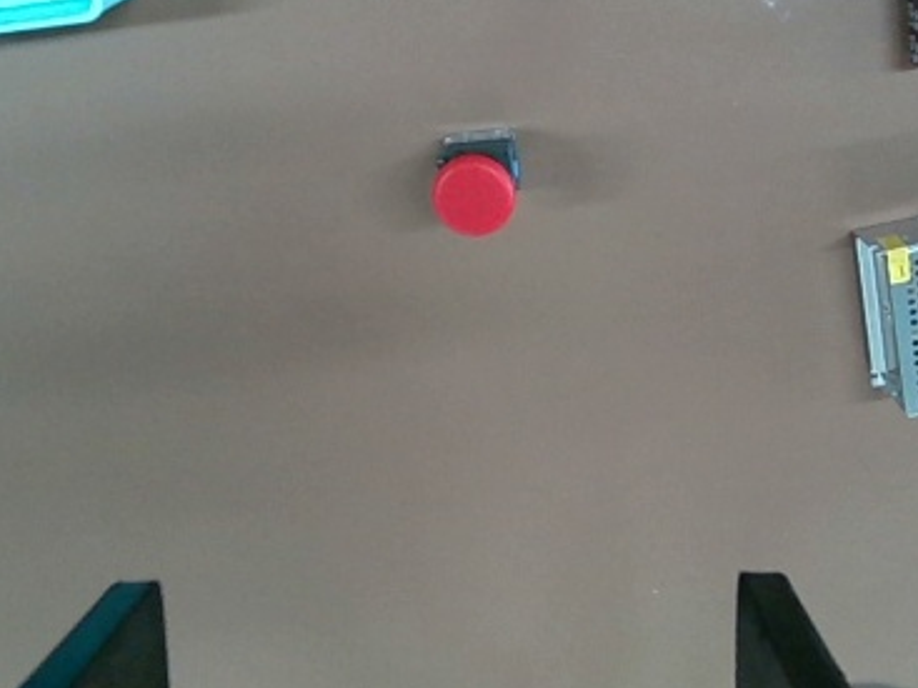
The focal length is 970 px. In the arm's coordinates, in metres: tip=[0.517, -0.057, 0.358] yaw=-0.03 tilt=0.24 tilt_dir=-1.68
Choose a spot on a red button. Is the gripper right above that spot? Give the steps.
Red button: at (474, 186)
Where the gripper would land: (508, 143)
Error right in the image ≈ -0.015 m
Error up in the image ≈ -0.009 m
Image right, in the arm's axes = (cos(yaw), sin(yaw)) = (cos(-0.03), sin(-0.03)) = (1.000, -0.030)
Image up, in the arm's axes = (-sin(yaw), cos(yaw)) = (0.030, 1.000)
Move = error right · image right + error up · image up = -0.015 · (1.000, -0.030) + (-0.009) · (0.030, 1.000) = (-0.015, -0.009) m
Target = tip + move = (0.517, -0.057) + (-0.015, -0.009) = (0.502, -0.066) m
Distance to move = √((-0.015)² + (-0.009)²) = 0.017 m
Lined up (within 0.02 m)? 0.017 < 0.02, so yes
